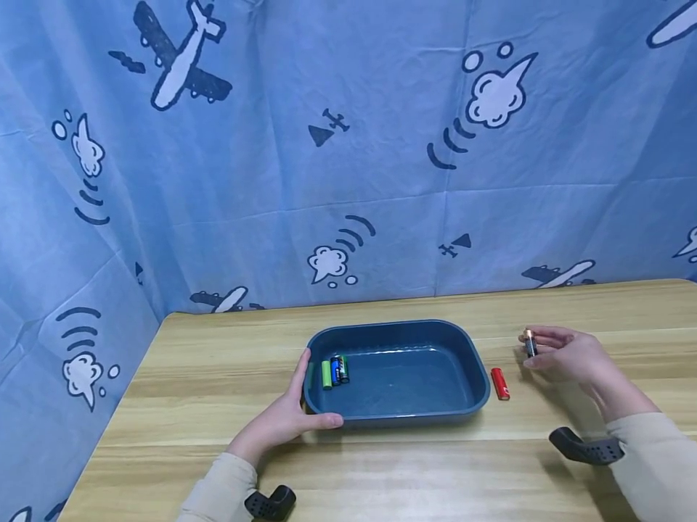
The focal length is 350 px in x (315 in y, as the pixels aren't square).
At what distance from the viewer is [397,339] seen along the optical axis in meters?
0.577

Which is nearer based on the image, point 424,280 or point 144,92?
point 144,92

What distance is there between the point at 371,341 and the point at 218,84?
18.68 inches

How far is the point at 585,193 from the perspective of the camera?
1.804 feet

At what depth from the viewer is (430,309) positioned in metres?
0.651

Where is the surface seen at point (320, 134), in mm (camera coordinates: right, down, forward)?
(-41, -198, 490)

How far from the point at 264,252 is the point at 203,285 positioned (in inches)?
6.12

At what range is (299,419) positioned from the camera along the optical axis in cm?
42.7

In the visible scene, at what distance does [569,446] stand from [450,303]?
0.312m

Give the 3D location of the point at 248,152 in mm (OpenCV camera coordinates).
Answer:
(-147, -177, 499)

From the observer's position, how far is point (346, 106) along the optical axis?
1.543 feet

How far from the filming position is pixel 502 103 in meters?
0.470

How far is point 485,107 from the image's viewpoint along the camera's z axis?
47.2 centimetres

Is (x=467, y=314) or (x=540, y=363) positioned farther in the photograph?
(x=467, y=314)

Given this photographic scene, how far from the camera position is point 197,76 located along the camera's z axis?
1.421 feet

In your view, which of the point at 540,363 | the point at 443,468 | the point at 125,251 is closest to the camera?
the point at 443,468

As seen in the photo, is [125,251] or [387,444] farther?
[125,251]

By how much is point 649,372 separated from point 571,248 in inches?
8.89

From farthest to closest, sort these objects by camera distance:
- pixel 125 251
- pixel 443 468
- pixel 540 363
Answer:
pixel 125 251
pixel 540 363
pixel 443 468

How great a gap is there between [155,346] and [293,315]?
267mm

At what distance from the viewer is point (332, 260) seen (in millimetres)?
628

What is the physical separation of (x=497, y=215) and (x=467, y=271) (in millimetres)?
125

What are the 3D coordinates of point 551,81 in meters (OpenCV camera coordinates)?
(0.254, -0.249, 0.457)
